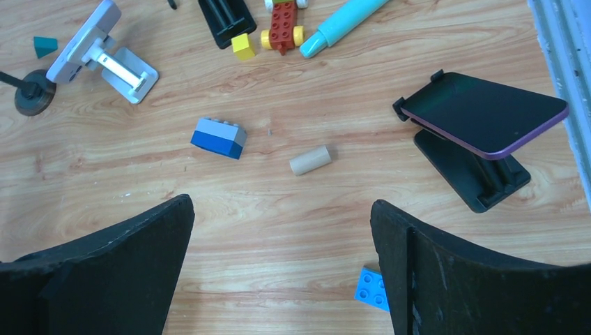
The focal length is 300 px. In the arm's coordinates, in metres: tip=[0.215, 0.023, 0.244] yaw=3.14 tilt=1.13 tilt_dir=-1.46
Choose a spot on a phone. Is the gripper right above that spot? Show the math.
Phone: pixel (489, 115)
Going straight down, the gripper lands at: (335, 224)
Gap right in the picture ≈ 0.149 m
Gap up in the picture ≈ 0.084 m
Picture right, in the arm's axes = (cos(yaw), sin(yaw)) = (cos(3.14), sin(3.14)) = (-1.000, 0.002)
Picture up, in the arm's axes = (-sin(yaw), cos(yaw)) = (-0.002, -1.000)
Move = gap right · picture right + gap up · picture up = 0.149 · (-1.000, 0.002) + 0.084 · (-0.002, -1.000) = (-0.149, -0.084) m
Goal = tip + move = (0.215, 0.023) + (-0.149, -0.084) = (0.066, -0.061) m
Distance to move = √((-0.149)² + (-0.084)²) = 0.171 m
Lined up (within 0.02 m)? 0.171 ≥ 0.02, so no
